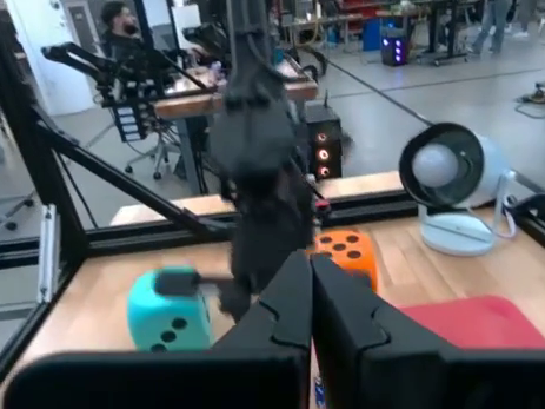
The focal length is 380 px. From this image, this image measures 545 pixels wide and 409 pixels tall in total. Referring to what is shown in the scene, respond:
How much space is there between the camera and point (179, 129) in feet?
6.285

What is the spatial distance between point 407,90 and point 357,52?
6.351 ft

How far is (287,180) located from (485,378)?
0.883 feet

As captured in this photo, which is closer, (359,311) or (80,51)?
(359,311)

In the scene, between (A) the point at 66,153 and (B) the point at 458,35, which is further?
(B) the point at 458,35

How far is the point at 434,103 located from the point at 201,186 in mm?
3279

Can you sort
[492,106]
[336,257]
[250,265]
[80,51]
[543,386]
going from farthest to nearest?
[492,106]
[80,51]
[336,257]
[250,265]
[543,386]

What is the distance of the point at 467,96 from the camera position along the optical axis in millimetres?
4345

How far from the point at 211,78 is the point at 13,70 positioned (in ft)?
5.330

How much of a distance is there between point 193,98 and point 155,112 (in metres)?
0.198

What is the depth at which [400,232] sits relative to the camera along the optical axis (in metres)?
0.618

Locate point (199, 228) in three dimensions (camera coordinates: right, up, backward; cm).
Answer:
(-12.5, -4.0, -65.4)

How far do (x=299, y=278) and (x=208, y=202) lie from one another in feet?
2.378

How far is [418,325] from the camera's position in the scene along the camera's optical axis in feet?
0.213

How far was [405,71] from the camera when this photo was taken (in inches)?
211.73

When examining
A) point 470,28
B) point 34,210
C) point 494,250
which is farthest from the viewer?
point 470,28

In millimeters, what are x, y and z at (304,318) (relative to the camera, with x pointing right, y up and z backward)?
(6, -20, -68)

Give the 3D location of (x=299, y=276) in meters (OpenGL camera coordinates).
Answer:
(0.006, -0.016, -0.087)

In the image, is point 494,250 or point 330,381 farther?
point 494,250

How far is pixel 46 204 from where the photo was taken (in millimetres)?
612

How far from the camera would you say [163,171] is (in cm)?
304.6

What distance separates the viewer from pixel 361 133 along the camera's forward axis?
11.529 ft

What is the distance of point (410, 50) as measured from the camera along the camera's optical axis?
574.8 centimetres
